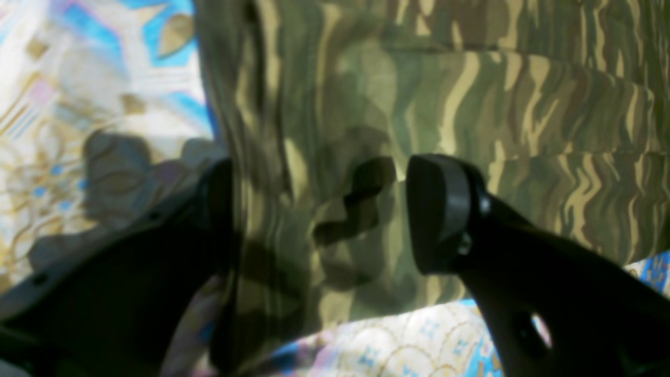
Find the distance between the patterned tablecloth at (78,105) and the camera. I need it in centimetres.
roughly 9.0 centimetres

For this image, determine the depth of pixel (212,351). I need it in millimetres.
roughly 107 millimetres

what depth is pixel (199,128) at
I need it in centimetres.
roughly 10.1 centimetres

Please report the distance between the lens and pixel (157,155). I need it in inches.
roughly 3.9 inches

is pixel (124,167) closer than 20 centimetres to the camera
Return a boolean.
true

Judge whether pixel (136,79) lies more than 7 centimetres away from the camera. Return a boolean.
true

